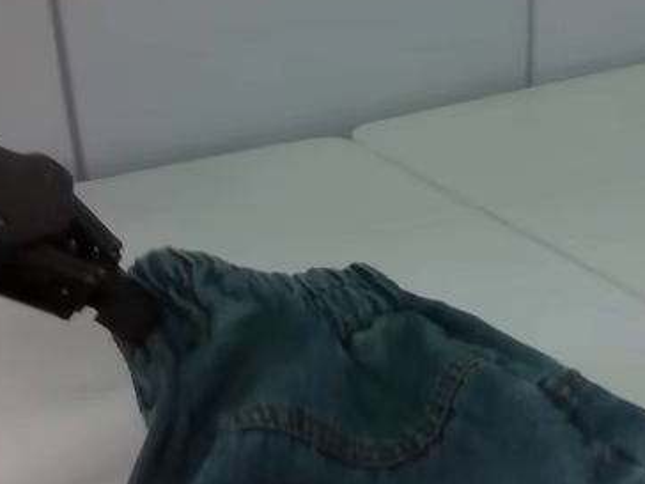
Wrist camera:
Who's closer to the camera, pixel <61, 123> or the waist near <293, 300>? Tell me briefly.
The waist near <293, 300> sits closer.
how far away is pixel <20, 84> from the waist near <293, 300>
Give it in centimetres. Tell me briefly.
I'd say 36.1 centimetres.
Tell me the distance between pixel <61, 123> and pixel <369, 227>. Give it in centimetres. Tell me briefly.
They're about 24.3 centimetres apart.
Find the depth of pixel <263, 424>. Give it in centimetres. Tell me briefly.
41.2 centimetres from the camera.
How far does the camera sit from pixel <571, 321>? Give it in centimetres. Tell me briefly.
The camera is 53.9 centimetres from pixel <571, 321>.
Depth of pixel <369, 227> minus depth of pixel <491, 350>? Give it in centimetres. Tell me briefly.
My estimate is 22.0 centimetres.
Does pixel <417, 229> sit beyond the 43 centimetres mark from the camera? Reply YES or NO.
YES.
